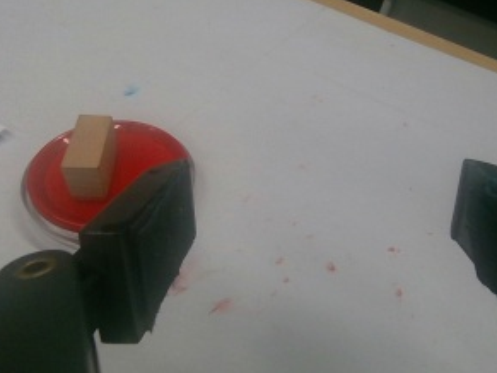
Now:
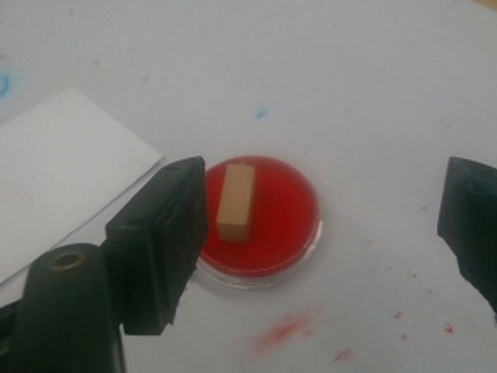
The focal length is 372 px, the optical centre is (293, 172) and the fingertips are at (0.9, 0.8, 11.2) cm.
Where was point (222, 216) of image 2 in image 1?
[70, 160]
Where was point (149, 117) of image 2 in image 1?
out of view
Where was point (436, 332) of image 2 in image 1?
[318, 272]
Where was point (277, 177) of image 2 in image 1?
[148, 139]
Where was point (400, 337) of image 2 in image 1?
[282, 281]
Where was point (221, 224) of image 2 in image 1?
[67, 169]
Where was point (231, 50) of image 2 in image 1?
[97, 38]
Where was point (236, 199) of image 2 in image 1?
[87, 144]
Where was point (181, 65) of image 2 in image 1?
[37, 49]
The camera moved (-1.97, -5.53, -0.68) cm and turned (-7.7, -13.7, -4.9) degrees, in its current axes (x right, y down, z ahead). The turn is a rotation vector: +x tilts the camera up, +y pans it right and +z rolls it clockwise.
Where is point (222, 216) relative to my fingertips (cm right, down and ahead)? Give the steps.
Match in image 1: (70, 160)
Lens distortion: small
With the camera's turn undone = (70, 160) rotated by (7.7, 13.7, 4.9) degrees = (179, 99)
Parallax in y = 99 - 216 = -117 px
Pixels from centre = 99 - 172 = -73 px
Depth = (focal length * move down - pixels from centre * move ahead) / parallax = (372 * (-5.53) - (-73) * (-0.68)) / (-117) = (-2057.16 - 49.64) / (-117) = -2106.8 / (-117) = 18.0 cm
Right of the camera = (x - centre x) * depth / focal length = (222 - 293) * 18.0 / 372 = -3.4 cm
Down from the camera = (y - centre y) * depth / focal length = (216 - 172) * 18.0 / 372 = 2.1 cm
Offset = (right, down, depth) - fingertips = (-3.4, 2.1, 18.0) - (0.9, 0.8, 11.2) = (-4.3, 1.3, 6.8) cm
Would closing now pinch that exact spot? no
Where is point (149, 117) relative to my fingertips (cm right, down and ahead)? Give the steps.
Match in image 1: out of view, so can't triangulate
Depth ≈ 26.1 cm
Right of the camera = (x - centre x) * depth / focal length = (149 - 293) * 26.1 / 372 = -10.1 cm
Down from the camera = (y - centre y) * depth / focal length = (117 - 172) * 26.1 / 372 = -3.9 cm
Offset = (right, down, depth) - fingertips = (-10.1, -3.9, 26.1) - (0.9, 0.8, 11.2) = (-11.0, -4.7, 14.9) cm
Would closing now pinch that exact spot? no
